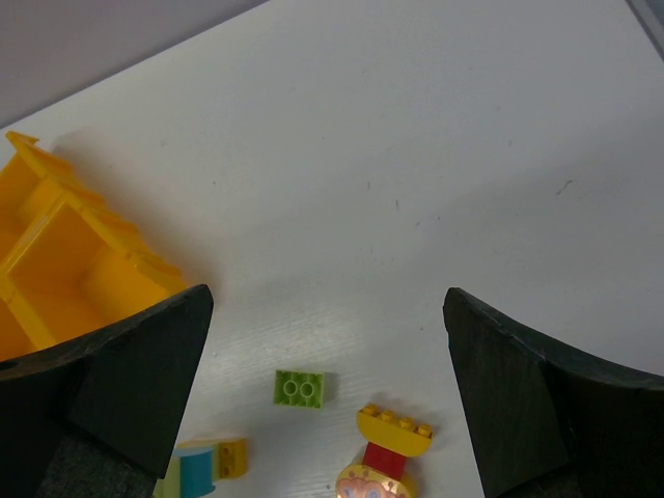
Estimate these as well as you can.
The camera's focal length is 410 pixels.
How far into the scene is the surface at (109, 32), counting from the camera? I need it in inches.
around 20.0 inches
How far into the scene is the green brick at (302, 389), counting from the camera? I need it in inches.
around 14.5 inches
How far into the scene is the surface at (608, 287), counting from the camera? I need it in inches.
around 13.2 inches
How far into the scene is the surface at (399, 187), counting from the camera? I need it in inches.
around 16.0 inches
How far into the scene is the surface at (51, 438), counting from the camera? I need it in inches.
around 2.8 inches
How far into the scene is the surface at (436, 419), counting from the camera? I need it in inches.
around 13.6 inches
